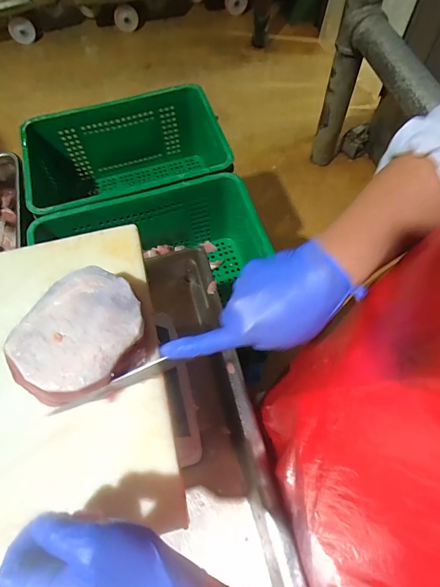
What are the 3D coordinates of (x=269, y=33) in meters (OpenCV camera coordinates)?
(0.325, -1.718, 2.394)

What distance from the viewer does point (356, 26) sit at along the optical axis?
135.5cm

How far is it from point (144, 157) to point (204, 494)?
103.6 cm

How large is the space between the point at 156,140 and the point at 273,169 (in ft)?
3.31

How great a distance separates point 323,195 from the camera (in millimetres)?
1758

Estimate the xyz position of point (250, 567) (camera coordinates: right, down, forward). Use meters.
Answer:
(0.041, 0.364, 0.481)

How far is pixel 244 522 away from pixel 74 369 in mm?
341

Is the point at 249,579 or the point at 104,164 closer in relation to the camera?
the point at 249,579

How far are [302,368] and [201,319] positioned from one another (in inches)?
10.47

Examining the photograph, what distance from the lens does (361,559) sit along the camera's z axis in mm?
245

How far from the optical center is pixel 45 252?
0.49 m

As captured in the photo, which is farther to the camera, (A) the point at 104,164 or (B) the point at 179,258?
(A) the point at 104,164

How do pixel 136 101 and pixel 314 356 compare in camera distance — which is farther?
pixel 136 101

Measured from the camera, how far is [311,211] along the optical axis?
5.644 feet

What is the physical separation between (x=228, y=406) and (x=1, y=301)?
366 millimetres

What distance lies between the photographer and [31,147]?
1.00 m

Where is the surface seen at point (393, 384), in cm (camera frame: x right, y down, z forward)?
(10.9, 5.7, 22.8)

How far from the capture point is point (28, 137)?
1005mm

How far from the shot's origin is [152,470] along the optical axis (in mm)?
360

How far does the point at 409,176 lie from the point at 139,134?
3.249 feet

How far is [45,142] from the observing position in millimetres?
1042

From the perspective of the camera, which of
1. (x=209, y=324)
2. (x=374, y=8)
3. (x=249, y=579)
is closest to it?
(x=249, y=579)

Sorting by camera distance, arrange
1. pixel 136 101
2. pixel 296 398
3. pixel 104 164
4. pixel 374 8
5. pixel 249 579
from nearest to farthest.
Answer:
pixel 296 398 → pixel 249 579 → pixel 136 101 → pixel 104 164 → pixel 374 8
